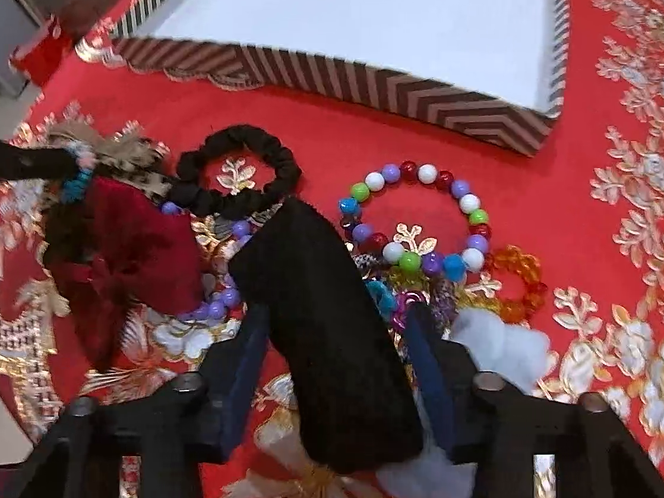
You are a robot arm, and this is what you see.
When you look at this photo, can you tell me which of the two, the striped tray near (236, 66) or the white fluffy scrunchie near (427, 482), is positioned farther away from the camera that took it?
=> The striped tray
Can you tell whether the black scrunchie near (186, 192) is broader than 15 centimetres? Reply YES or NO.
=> NO
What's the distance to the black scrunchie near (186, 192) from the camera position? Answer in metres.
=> 0.172 metres
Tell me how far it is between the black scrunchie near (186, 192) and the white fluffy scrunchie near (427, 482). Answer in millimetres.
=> 165 millimetres
